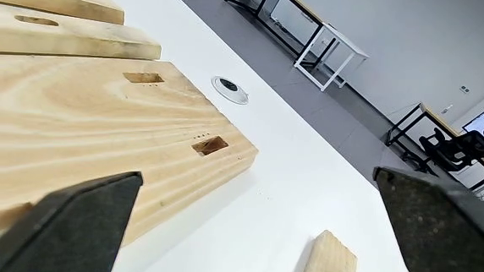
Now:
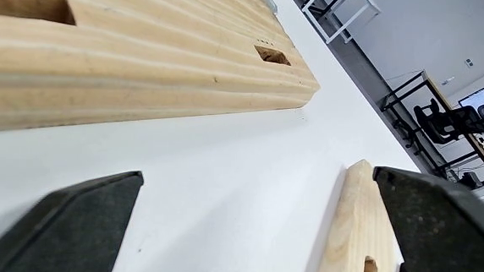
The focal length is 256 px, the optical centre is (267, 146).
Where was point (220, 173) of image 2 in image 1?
out of view
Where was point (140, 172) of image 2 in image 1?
on the gripper
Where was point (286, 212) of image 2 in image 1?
out of view
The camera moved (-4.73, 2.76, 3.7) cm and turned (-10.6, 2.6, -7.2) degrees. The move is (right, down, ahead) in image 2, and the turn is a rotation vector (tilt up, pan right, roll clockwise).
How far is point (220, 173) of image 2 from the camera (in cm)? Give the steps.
Same point in image 1: out of view, so can't triangulate
Estimated depth ≈ 13.6 cm
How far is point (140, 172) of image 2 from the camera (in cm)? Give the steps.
Same point in image 1: it moves with the camera, so can't triangulate
Estimated depth ≈ 8.2 cm
